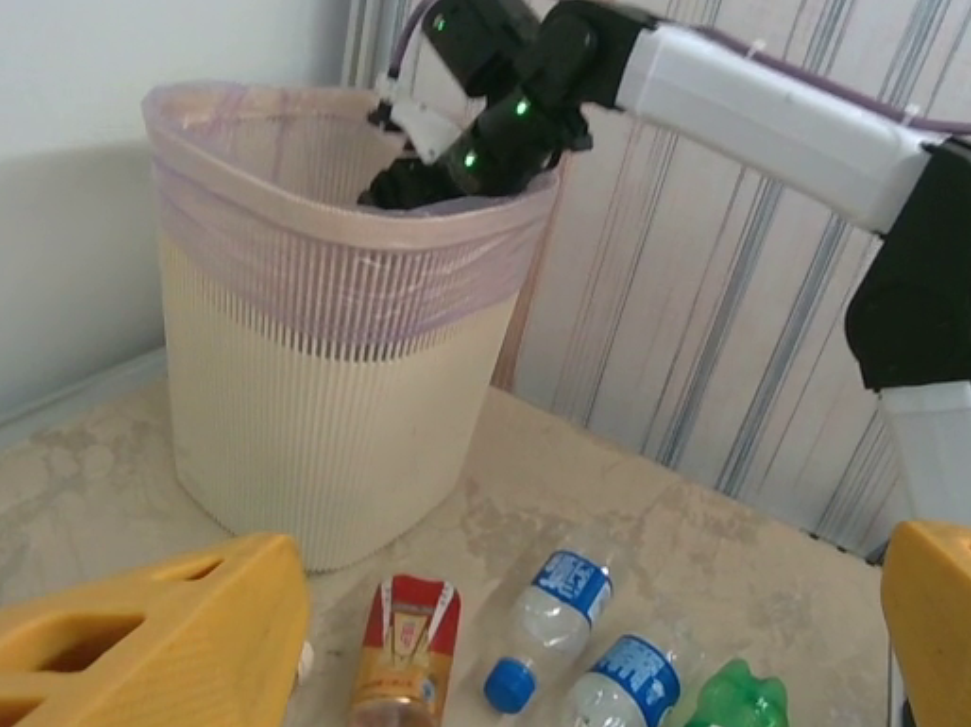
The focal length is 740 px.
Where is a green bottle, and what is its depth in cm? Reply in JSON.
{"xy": [743, 709], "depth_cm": 47.2}
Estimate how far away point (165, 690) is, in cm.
6.6
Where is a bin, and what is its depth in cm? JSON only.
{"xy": [335, 327], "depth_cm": 44.5}
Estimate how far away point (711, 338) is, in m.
0.80
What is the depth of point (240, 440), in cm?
50.3
